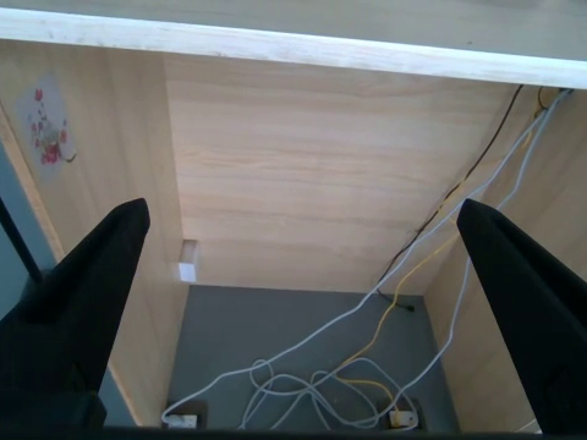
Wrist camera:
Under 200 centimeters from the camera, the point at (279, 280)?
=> Yes
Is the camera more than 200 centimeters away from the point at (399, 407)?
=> No
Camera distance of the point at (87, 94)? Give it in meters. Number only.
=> 0.443
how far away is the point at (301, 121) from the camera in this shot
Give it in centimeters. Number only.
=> 85.7
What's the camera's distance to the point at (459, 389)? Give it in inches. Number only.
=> 42.8
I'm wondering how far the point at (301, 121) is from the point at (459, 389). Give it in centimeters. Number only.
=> 80.0
